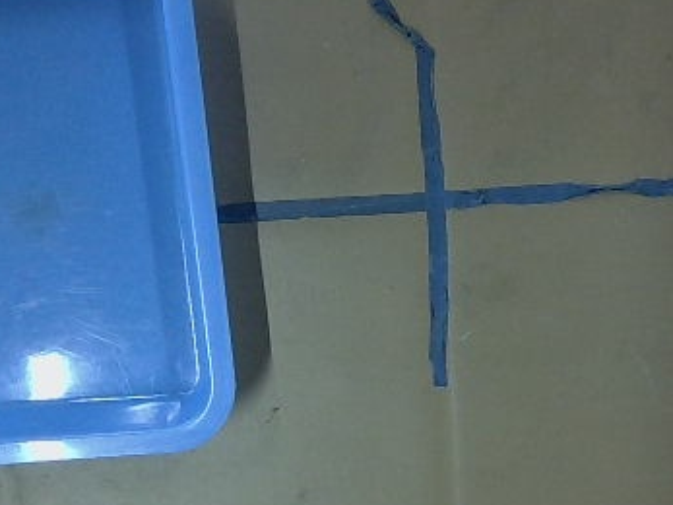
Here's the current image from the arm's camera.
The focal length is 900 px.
The photo places the spot at pixel 609,88 at a depth of 45.8 cm.
Relative to the camera, the spot at pixel 658,239 sits at a depth of 46.5 cm.
From the viewpoint of this photo, the spot at pixel 627,201 is 46.4 cm away.
The distance between the lens and the spot at pixel 450,348 is 48.2 cm.
The spot at pixel 206,32 sits 46.9 cm from the camera.
